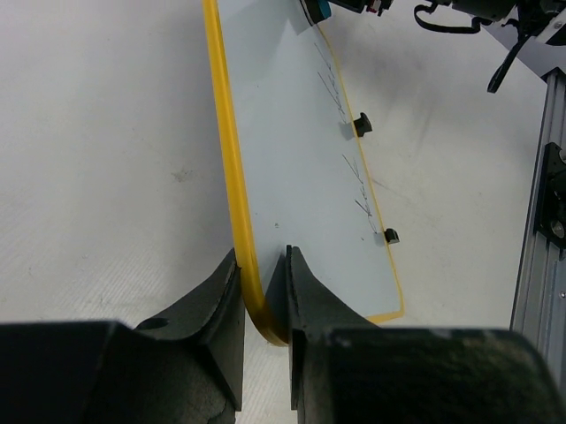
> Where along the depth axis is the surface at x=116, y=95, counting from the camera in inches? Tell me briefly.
Close to 13.4 inches.
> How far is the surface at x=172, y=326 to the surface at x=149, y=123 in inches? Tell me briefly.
Around 12.3 inches.
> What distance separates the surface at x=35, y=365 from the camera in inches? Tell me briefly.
About 1.3 inches from the camera.
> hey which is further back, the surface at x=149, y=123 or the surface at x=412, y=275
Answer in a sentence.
The surface at x=412, y=275 lies farther out.
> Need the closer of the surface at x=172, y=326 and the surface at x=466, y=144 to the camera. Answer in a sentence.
I'd say the surface at x=172, y=326.
